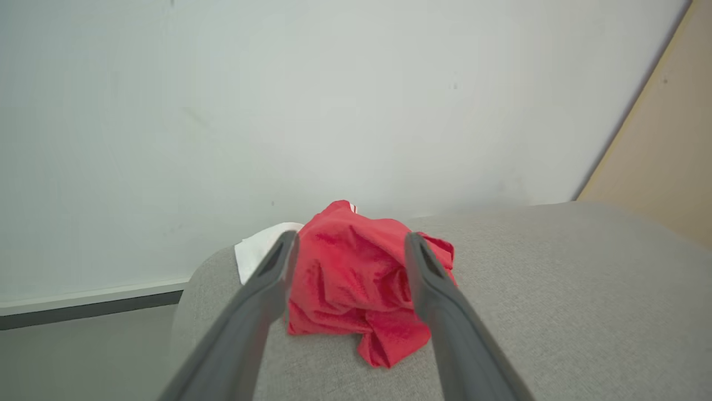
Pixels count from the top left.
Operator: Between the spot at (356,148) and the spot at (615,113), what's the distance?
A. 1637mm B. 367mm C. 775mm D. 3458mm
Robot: C
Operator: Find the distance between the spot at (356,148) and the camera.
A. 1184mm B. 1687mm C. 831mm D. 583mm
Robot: D
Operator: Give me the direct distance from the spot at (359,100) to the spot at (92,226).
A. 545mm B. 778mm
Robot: A
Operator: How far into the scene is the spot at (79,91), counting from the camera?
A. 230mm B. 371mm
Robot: B
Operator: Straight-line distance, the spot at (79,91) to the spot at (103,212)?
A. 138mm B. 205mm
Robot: B
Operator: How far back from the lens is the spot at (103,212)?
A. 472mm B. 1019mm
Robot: A
